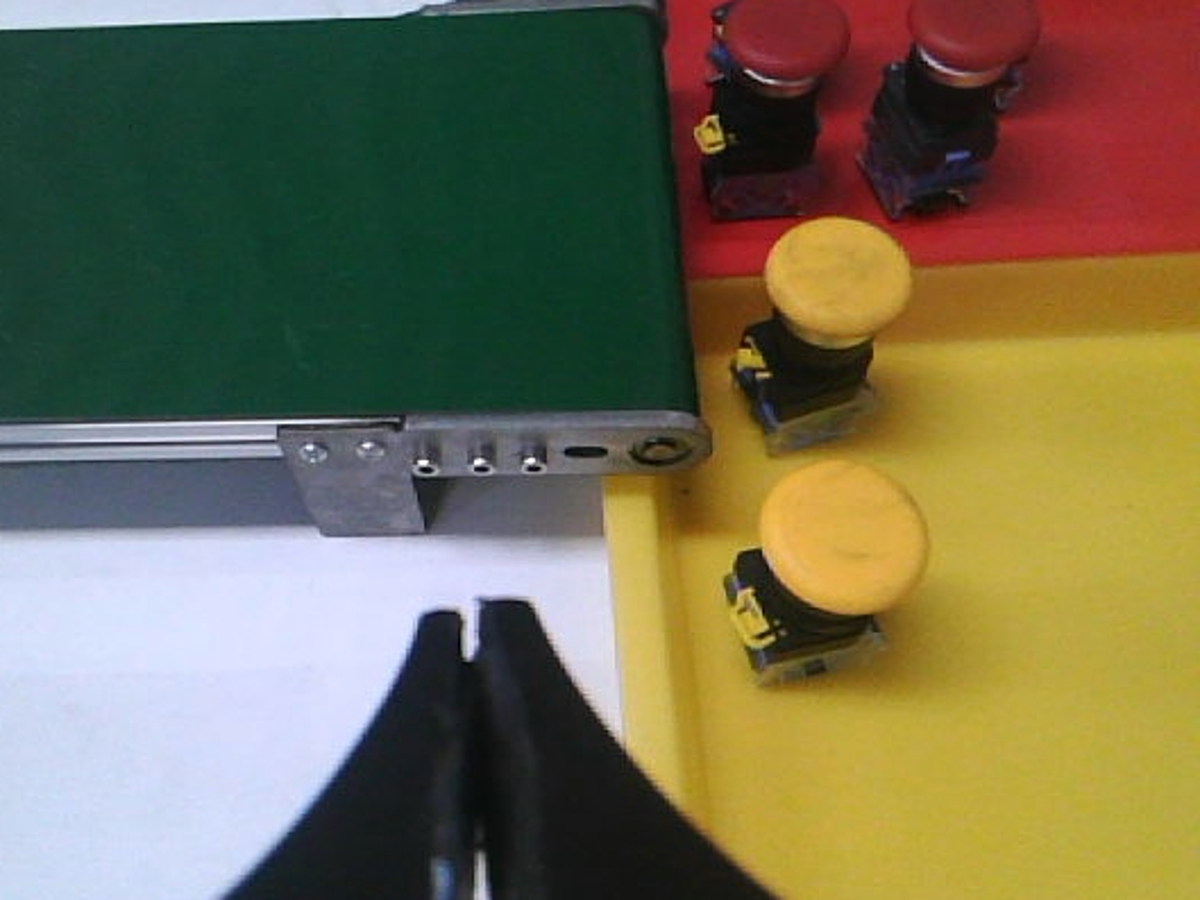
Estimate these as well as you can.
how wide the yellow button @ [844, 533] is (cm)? I'd estimate 3.7 centimeters.
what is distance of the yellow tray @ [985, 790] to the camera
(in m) I'd say 0.303 meters.
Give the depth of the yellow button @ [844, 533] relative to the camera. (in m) Its depth is about 0.262 meters.
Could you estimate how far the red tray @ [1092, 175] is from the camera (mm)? Depth: 401 millimeters.
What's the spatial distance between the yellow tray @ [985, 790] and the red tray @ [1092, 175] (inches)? About 8.8 inches, straight-line.
